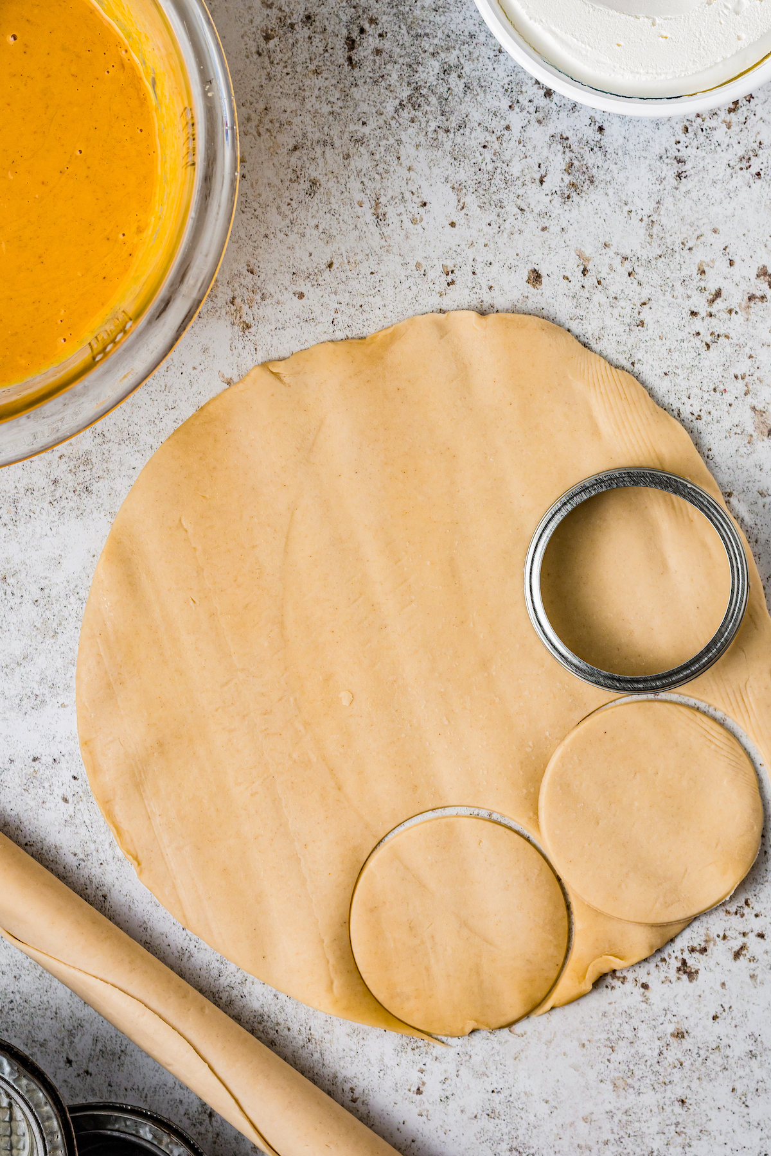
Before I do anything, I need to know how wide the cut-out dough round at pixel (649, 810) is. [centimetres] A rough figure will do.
8 cm.

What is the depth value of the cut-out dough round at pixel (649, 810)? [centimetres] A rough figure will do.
40 cm.

